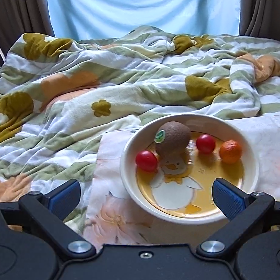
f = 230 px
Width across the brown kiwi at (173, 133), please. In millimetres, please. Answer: 56 millimetres
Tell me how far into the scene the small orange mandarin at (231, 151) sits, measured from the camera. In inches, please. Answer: 11.8 inches
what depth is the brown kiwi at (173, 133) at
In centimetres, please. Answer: 31.9 centimetres
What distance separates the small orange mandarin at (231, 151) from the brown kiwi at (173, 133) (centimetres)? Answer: 8.6 centimetres
